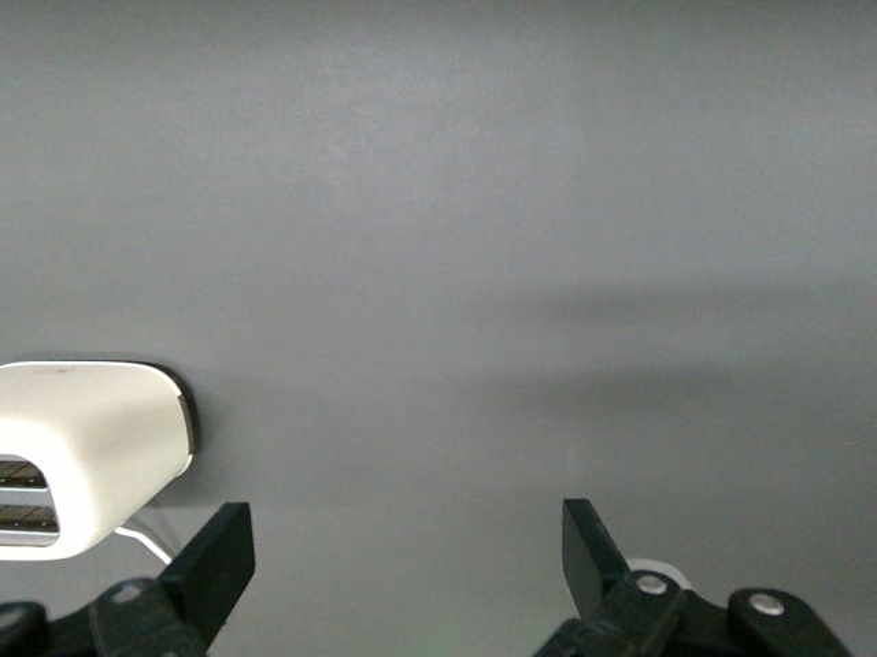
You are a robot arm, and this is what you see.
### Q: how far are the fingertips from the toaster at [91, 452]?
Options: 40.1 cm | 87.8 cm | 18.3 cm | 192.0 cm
40.1 cm

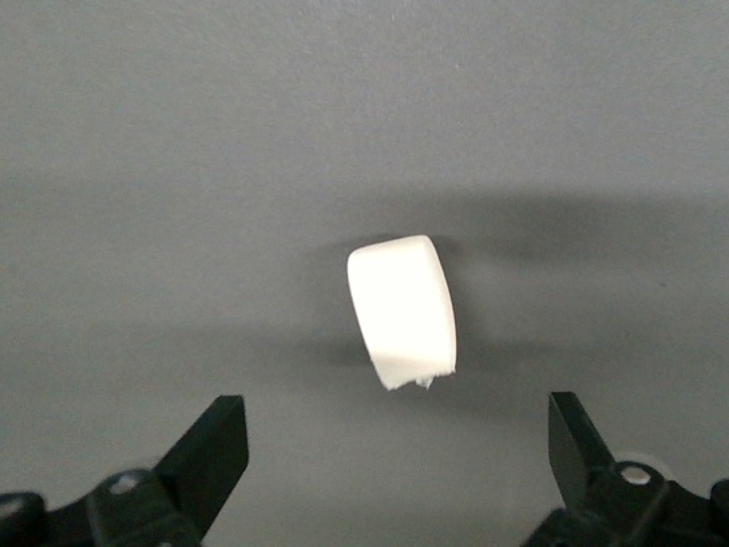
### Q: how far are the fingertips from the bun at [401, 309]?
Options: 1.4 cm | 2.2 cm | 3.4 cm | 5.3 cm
5.3 cm

